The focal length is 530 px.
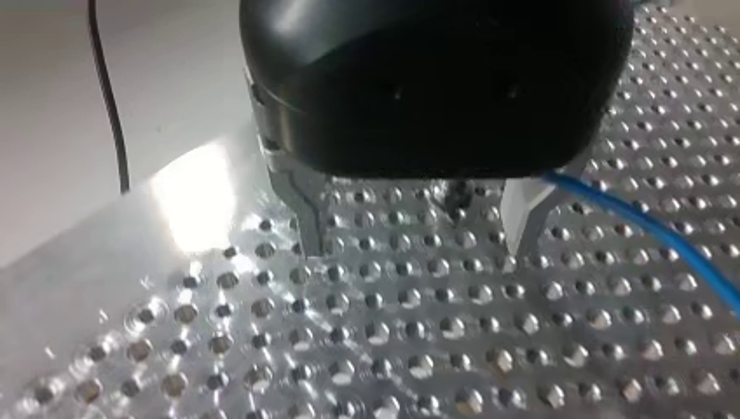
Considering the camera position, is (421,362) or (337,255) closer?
(421,362)

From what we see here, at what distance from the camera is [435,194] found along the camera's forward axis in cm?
24.6

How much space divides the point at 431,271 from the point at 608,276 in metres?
0.072

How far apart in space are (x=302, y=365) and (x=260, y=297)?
0.034 metres

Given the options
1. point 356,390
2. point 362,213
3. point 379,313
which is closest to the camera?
point 356,390

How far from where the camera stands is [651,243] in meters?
0.230

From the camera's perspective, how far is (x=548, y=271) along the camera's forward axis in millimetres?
219

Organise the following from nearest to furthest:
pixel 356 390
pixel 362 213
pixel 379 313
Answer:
pixel 356 390, pixel 379 313, pixel 362 213

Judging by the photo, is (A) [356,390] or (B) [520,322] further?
(B) [520,322]

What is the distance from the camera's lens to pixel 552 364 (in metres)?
0.192

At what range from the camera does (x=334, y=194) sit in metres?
0.245

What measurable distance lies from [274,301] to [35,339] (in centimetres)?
8.6

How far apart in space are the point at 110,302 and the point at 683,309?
0.727ft

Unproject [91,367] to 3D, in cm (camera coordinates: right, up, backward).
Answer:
(-9.9, -5.0, -18.6)

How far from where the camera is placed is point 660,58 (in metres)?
0.332

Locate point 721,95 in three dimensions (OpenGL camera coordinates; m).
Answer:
(0.201, 0.076, -0.309)

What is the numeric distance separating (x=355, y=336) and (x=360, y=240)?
1.83 inches

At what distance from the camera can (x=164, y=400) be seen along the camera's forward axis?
17.9 centimetres

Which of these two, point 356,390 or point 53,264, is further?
point 53,264

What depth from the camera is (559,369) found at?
0.190 meters

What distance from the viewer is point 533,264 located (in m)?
0.224

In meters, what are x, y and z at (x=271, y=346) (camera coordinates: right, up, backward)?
(-0.038, -0.044, -0.193)

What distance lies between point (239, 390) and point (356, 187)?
4.19 inches
